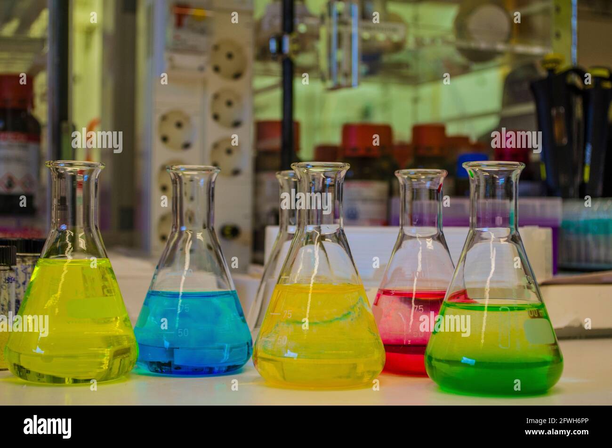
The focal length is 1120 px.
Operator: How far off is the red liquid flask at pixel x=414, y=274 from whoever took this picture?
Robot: Around 57.4 cm
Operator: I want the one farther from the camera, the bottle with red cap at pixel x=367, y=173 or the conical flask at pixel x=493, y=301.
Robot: The bottle with red cap
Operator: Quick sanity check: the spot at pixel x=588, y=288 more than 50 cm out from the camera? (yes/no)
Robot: Yes
